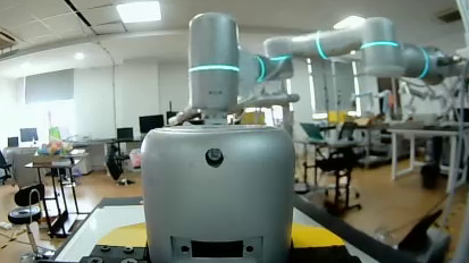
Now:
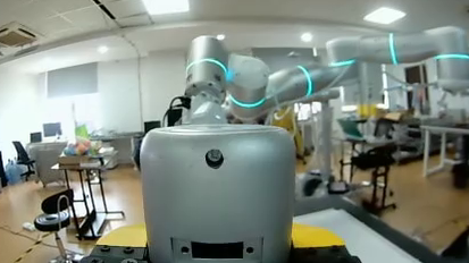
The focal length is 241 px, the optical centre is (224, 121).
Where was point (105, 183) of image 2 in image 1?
[78, 187]
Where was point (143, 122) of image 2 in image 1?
[116, 129]
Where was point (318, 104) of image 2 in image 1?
[279, 108]
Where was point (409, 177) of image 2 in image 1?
[376, 179]
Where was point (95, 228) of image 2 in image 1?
[67, 227]
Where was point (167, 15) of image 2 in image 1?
[140, 23]
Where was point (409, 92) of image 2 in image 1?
[380, 99]
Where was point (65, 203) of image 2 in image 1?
[36, 197]
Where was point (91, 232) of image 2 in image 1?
[62, 231]
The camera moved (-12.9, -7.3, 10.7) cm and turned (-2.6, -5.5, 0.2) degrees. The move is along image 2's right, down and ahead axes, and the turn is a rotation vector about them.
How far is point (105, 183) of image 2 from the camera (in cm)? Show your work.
Same point in image 1: (78, 187)
Lens distortion: too large to triangulate
Estimated depth ≈ 368.8 cm
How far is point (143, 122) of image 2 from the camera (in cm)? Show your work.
Same point in image 1: (116, 129)
Lens distortion: too large to triangulate
Estimated depth ≈ 452.8 cm
